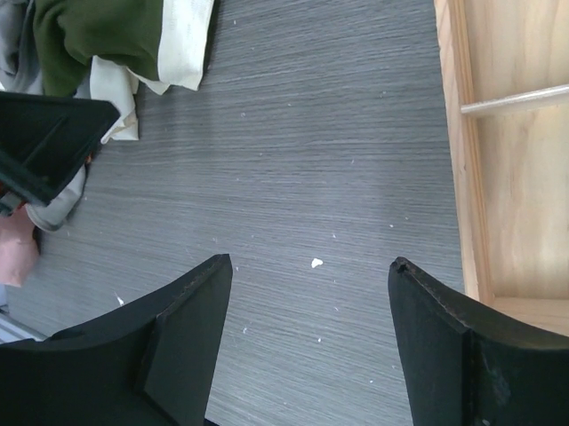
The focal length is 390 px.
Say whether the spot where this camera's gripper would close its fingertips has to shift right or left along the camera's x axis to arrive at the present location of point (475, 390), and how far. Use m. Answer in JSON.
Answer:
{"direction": "right", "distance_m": 0.027}

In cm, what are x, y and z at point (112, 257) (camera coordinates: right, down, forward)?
(-19.5, 5.2, 45.4)

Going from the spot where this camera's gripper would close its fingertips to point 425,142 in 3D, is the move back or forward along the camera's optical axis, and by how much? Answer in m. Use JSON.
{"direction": "forward", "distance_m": 0.082}

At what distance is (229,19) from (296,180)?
0.138 meters

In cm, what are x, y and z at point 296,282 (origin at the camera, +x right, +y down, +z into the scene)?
(1.0, 5.6, 30.5)

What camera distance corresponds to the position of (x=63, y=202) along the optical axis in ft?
1.523

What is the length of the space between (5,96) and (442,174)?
0.250 meters

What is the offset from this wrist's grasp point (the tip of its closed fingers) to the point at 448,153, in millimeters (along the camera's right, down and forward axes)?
(90, -56, 75)

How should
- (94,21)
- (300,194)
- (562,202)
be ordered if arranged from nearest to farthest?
(562,202), (300,194), (94,21)

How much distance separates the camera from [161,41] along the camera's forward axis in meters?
0.309

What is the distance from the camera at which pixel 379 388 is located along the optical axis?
0.902ft

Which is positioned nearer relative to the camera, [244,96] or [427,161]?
[427,161]

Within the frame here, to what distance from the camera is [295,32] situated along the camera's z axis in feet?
0.894

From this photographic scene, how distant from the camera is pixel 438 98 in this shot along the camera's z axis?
0.731ft

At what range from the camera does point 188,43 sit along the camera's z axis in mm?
308

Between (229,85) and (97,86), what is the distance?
0.134 meters

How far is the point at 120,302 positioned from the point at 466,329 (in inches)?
17.86

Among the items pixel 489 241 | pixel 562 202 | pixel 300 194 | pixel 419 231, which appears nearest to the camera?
pixel 562 202

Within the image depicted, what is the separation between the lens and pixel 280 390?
333 millimetres

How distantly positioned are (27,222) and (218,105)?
36.0cm

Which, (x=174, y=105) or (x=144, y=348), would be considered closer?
(x=144, y=348)

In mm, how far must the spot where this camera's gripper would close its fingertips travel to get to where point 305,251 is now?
147

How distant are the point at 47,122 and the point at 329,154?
0.176 m

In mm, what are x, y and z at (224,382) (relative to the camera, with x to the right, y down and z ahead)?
(-57, 165, 374)

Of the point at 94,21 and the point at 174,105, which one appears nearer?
the point at 94,21

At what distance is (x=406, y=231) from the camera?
0.806ft

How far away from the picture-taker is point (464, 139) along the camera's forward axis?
176 millimetres
